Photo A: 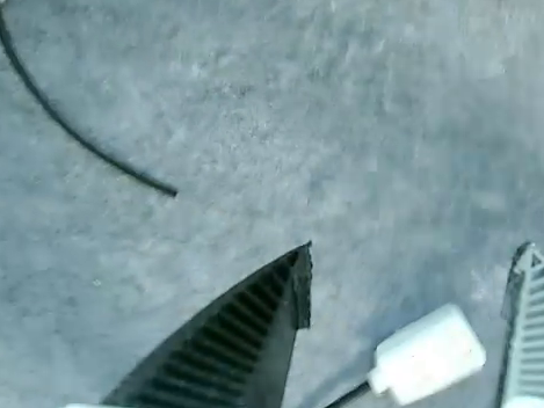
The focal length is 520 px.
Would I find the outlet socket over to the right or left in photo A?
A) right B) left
A
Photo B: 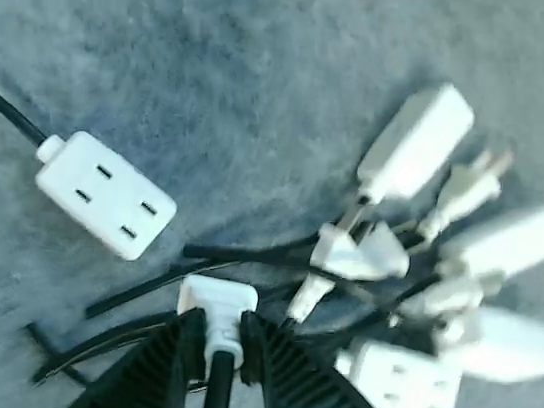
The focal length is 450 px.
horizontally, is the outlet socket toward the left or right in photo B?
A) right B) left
B
